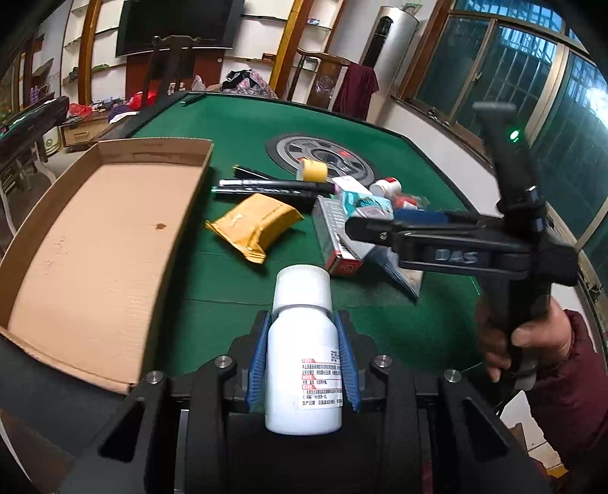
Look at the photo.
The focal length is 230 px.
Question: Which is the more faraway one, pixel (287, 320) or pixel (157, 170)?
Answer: Pixel (157, 170)

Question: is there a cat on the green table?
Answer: no, there's no cat

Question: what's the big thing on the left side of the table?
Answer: an open cardboard box

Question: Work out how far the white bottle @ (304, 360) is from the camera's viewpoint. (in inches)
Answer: About 3.5 inches

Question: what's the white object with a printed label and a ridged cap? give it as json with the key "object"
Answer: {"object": "bottle"}

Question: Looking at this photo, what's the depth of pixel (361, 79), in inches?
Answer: About 41.3 inches

